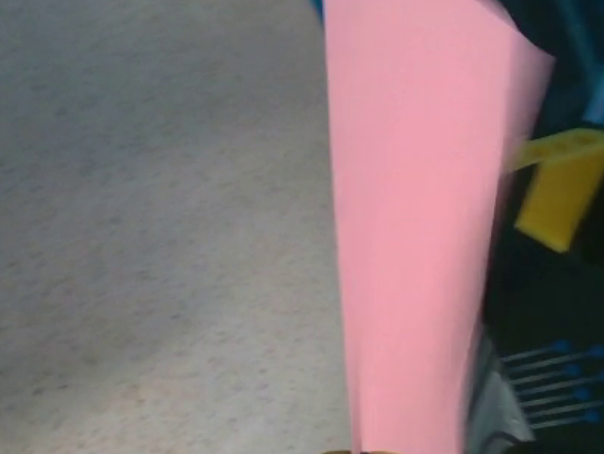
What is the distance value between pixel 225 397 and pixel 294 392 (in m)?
0.07

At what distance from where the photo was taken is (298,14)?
25.21 inches

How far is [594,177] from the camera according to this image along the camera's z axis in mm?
246

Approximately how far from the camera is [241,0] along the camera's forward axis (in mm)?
558

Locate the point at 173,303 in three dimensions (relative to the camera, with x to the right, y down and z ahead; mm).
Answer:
(-80, 49, 373)

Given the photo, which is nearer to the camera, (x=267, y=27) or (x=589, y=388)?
(x=267, y=27)

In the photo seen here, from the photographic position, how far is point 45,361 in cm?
29.8

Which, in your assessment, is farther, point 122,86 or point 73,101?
point 122,86

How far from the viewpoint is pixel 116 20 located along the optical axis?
1.377 ft

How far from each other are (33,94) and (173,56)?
0.13 m

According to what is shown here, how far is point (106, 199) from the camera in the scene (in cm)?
36.0

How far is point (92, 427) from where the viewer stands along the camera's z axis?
0.30 m

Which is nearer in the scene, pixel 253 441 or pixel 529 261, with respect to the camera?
pixel 253 441

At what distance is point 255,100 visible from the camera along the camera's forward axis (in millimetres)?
521

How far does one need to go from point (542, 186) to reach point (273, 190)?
0.935 ft

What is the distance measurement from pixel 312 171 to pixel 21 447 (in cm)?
35.1

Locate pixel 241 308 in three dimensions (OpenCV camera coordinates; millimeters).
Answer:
(-42, 58, 419)
